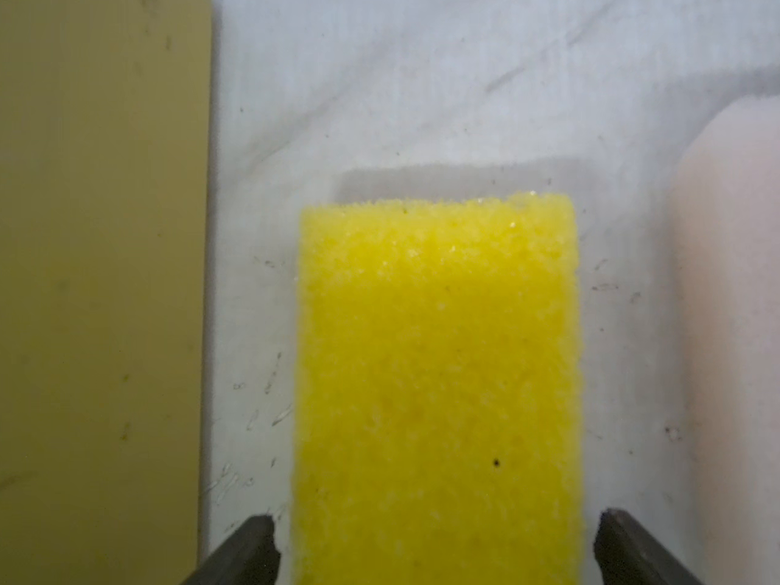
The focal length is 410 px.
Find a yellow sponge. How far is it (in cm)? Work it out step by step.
Location: (438, 509)
Edge pixels: (295, 441), (580, 433)
Size in pixels = √((580 - 295)² + (441 - 433)²) = 285 px
True size ≈ 6.5 cm
Depth = focal length × true size / size in pixels = 410 × 6.5 / 285 = 9.4 cm
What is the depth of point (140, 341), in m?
0.097
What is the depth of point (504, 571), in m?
0.089
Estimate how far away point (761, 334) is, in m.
0.083
